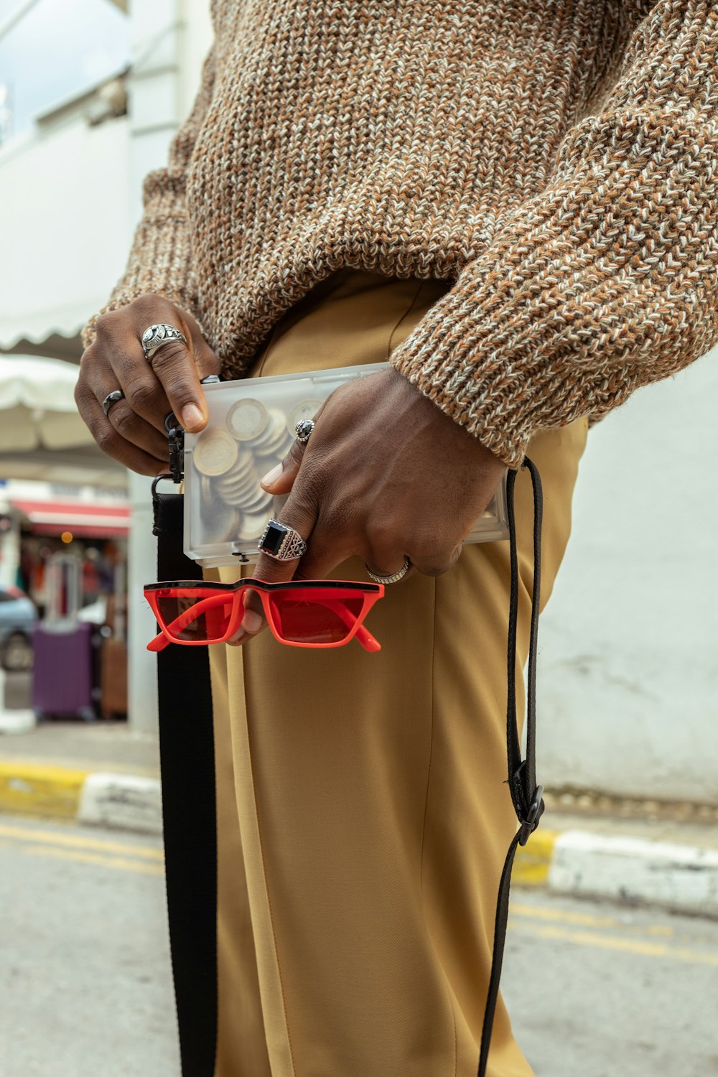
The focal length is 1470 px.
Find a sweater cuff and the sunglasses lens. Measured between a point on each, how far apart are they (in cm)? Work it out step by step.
Sweater cuff: pixel (474, 366), depth ≈ 79.0 cm
Sunglasses lens: pixel (316, 614), depth ≈ 84.3 cm
Gap in the image plane ≈ 16.1 cm
Depth gap = 84.3 - 79.0 = 5.3 cm
Distance = sqrt(gap in the image plane^2 + depth gap^2) = sqrt(16.1^2 + 5.3^2) = 16.9 cm
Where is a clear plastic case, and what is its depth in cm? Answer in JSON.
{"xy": [258, 450], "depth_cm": 88.6}
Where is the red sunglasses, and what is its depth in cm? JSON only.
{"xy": [280, 612], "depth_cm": 84.2}
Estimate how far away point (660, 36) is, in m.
0.833
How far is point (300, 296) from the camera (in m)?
0.926
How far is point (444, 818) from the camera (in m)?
0.905
